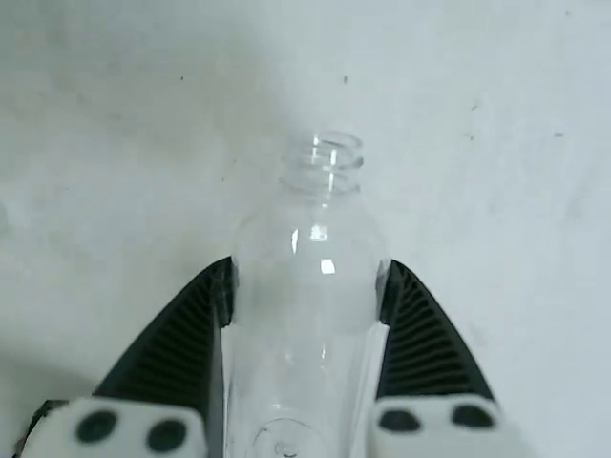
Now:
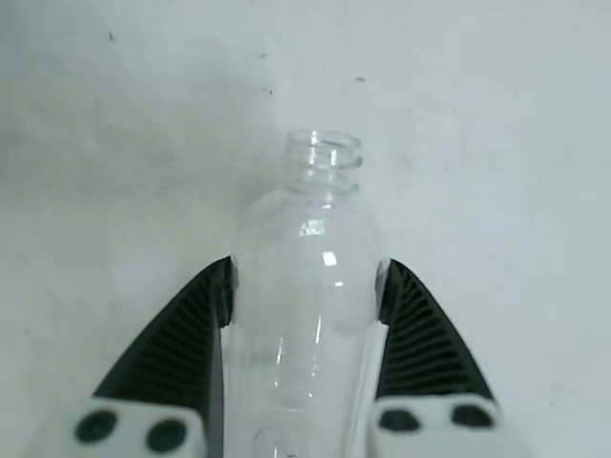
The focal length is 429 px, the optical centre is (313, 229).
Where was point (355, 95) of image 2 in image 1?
[547, 146]
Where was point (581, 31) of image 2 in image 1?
out of view
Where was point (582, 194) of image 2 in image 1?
out of view
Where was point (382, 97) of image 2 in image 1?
[573, 150]
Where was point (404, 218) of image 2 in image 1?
[564, 260]
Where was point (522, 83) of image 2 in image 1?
out of view
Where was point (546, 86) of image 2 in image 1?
out of view
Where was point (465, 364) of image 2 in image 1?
on the gripper
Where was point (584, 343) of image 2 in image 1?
out of view
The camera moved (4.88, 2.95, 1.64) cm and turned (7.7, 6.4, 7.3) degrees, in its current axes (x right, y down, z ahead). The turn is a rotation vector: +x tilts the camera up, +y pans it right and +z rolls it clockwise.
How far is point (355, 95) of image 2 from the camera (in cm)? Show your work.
Same point in image 1: (547, 146)
Lens distortion: small
Without the rotation = (547, 146) rotated by (-7.7, -6.4, -7.3) degrees = (477, 183)
Disparity in x = 477 - 355 = 122 px
Pixels from centre = 477 - 313 = 164 px
Depth = (focal length · move right - pixels from centre · move ahead) / disparity = (429 · 4.88 - 164 · 1.64) / 122 = (2093.52 - 268.96) / 122 = 1824.56 / 122 = 15.0 cm
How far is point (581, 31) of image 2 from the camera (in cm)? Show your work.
Same point in image 1: out of view, so can't triangulate
Depth ≈ 15.5 cm
